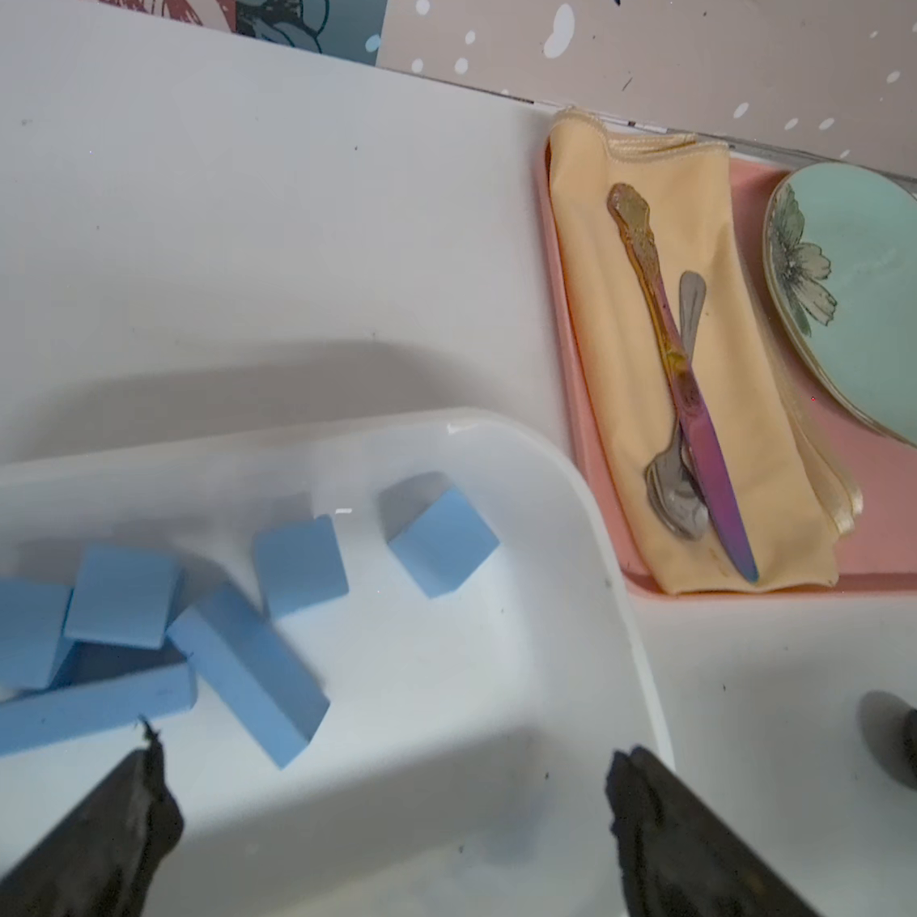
What is the two-direction offset between the gripper axis and the white tray at (x=427, y=841) (centimeters)?
Move 1.7 centimetres to the right and 13.1 centimetres down to align with the white tray at (x=427, y=841).
Along the gripper's forward direction, how far do the fingertips have left to the white tray at (x=427, y=841) (centimeters)?
About 6.5 centimetres.
